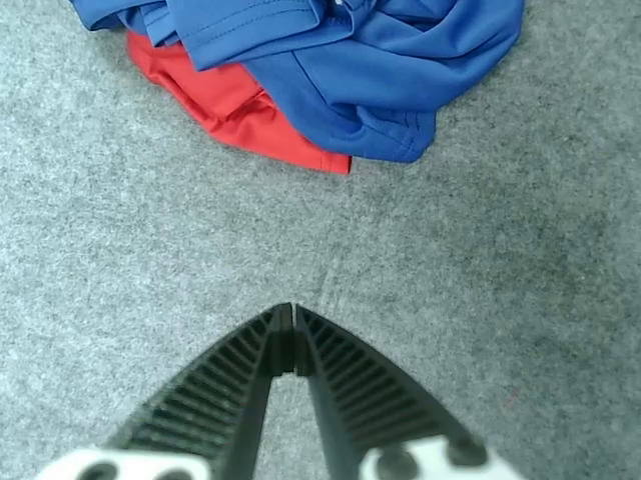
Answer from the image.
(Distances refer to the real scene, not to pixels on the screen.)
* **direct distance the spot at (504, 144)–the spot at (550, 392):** 147 millimeters.
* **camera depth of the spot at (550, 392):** 261 millimeters.
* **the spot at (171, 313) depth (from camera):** 278 millimeters.
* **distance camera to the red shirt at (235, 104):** 260 millimeters.
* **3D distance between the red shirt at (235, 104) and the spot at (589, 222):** 217 millimeters.
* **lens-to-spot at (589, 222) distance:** 265 millimeters.
